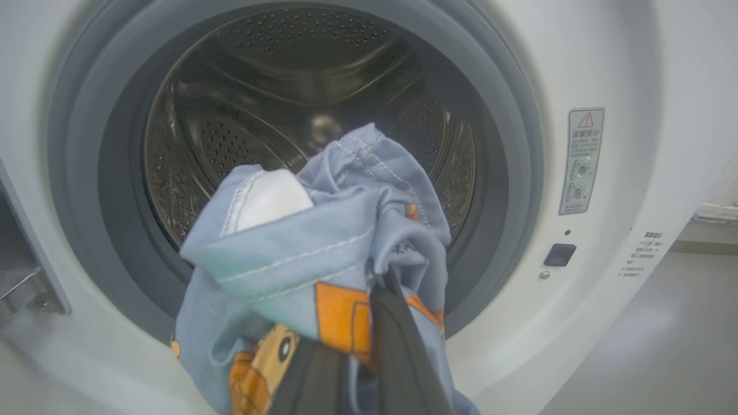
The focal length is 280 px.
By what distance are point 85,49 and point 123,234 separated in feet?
0.366

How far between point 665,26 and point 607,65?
0.093ft

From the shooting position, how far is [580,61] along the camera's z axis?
149 millimetres

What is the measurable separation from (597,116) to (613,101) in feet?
0.035

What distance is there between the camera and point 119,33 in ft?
0.377

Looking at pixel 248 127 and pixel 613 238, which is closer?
pixel 613 238

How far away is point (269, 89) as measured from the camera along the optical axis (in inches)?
15.83

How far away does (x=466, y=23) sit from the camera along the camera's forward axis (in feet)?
0.435

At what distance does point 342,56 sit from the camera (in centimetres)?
40.0

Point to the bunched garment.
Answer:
[323, 241]

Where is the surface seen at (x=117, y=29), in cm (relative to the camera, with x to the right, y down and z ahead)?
(-10.5, -7.2, 11.4)

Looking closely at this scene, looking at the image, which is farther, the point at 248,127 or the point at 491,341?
the point at 248,127

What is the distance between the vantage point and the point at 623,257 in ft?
0.694

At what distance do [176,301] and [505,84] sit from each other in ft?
0.886

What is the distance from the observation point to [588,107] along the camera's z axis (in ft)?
0.538

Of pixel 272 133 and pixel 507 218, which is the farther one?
pixel 272 133

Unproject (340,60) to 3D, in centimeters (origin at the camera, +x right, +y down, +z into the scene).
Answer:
(-3.7, -19.6, 39.8)

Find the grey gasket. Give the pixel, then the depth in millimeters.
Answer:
(507, 172), 181 millimeters

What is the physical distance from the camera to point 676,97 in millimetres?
151
